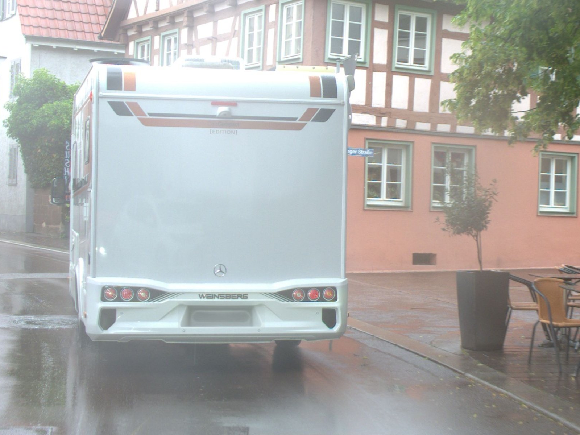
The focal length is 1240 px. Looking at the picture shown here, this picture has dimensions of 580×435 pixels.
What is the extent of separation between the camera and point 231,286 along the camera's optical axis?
1030cm

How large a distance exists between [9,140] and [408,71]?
19725mm

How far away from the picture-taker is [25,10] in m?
38.9

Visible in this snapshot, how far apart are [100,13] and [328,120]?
29.1 metres

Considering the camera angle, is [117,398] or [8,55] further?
[8,55]

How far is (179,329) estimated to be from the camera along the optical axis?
10.1m

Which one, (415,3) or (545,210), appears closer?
(415,3)

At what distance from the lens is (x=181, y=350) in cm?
1027

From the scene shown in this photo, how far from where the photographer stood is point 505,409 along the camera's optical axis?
8904 millimetres

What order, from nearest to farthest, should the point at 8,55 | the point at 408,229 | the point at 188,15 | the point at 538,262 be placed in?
the point at 408,229
the point at 538,262
the point at 188,15
the point at 8,55

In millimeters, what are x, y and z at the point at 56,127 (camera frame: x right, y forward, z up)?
(-6418, 34231, 2454)

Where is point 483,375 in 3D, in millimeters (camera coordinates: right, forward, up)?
(1624, 10442, -1323)

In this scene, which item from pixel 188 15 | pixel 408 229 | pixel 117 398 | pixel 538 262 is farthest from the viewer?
pixel 188 15

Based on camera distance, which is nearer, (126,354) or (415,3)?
(126,354)

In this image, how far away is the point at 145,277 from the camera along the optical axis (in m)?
10.1

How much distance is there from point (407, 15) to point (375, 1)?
2.46 ft

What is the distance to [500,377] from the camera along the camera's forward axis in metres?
10.3

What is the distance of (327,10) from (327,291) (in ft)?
43.1

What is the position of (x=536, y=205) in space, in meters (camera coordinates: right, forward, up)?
(5.00, 25.13, 0.24)

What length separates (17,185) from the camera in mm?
39157

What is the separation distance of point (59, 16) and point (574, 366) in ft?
95.9

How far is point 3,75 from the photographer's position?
41.1 m

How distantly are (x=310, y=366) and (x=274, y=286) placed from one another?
0.80m
